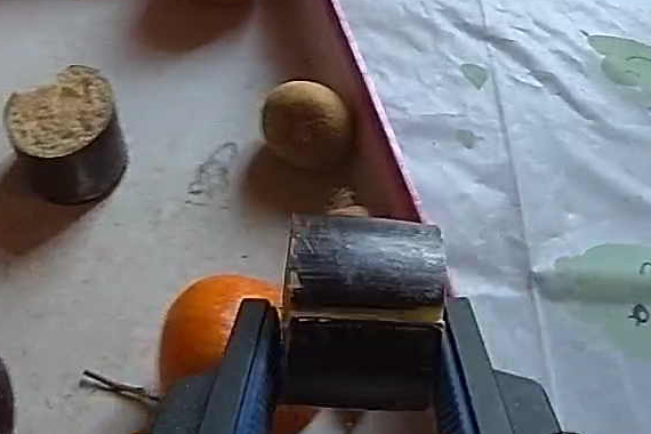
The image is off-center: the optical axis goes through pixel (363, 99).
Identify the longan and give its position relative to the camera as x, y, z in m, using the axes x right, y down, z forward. (-0.013, -0.002, 0.204)
